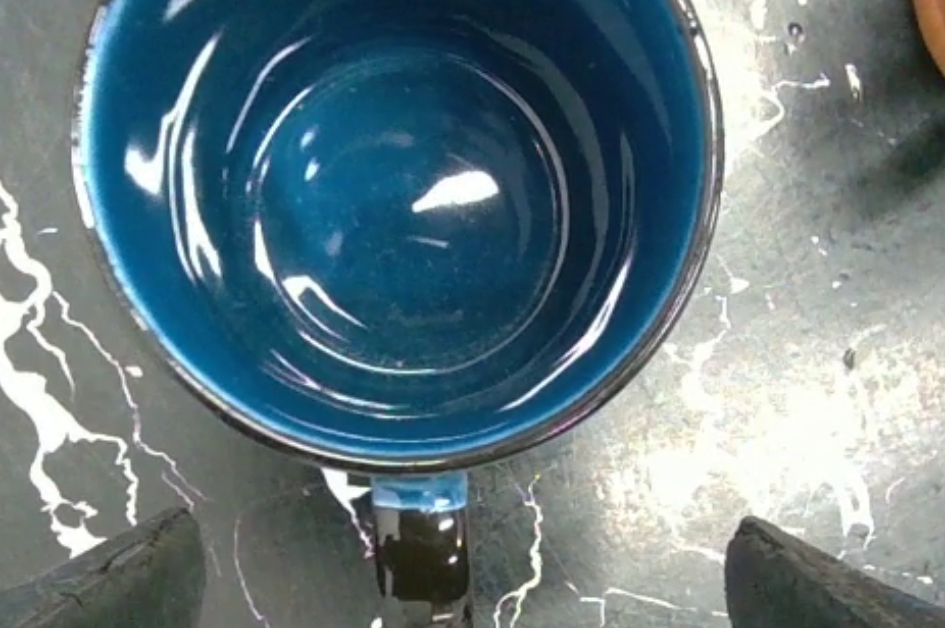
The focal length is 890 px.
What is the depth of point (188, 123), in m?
0.14
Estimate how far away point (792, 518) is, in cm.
22.6
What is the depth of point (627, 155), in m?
0.14
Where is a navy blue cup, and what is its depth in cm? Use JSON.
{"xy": [399, 174], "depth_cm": 19.2}
